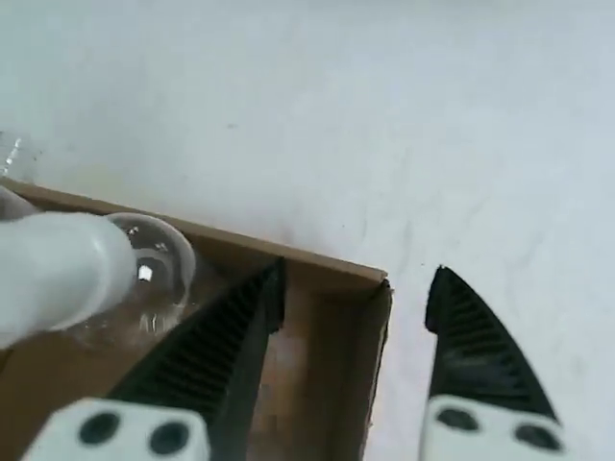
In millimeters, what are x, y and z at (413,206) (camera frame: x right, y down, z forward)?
(57, -9, 224)

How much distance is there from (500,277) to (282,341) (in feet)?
0.358

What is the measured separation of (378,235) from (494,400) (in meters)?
0.141

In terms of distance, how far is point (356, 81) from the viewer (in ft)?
0.815

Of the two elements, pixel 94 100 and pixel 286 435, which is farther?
pixel 94 100

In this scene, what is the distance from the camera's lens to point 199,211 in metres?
0.225

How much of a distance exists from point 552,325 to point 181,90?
227 mm

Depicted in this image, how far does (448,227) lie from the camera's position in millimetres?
220

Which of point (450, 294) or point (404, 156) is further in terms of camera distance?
point (404, 156)

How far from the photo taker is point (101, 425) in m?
0.077

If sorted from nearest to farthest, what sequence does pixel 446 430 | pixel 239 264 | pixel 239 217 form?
1. pixel 446 430
2. pixel 239 264
3. pixel 239 217

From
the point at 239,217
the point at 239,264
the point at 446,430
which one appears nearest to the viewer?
the point at 446,430

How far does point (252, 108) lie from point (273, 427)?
0.538ft

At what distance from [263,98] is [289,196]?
0.062 metres

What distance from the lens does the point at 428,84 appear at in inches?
9.69

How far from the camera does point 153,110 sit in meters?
0.245

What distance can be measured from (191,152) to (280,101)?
0.057 meters

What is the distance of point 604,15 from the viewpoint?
0.257m

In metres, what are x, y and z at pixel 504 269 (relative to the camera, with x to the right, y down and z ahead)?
(0.098, 0.022, 0.213)

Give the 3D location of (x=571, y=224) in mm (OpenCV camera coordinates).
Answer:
(135, 0, 219)

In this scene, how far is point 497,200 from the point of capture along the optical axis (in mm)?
224

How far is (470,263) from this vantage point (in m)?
0.214

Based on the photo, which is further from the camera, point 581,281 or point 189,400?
point 581,281
